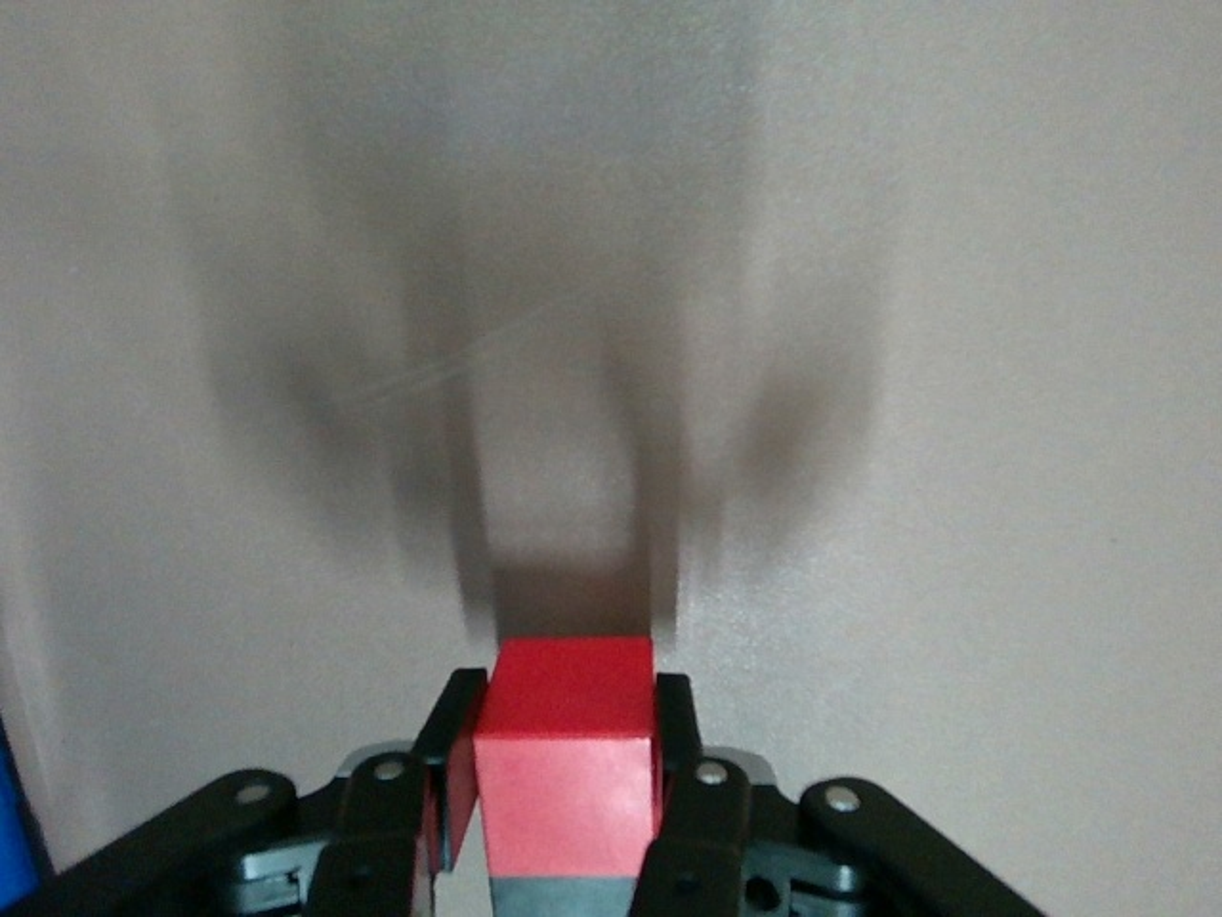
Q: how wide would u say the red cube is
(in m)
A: About 0.032 meters.
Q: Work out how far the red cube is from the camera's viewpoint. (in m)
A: 0.134 meters, roughly.
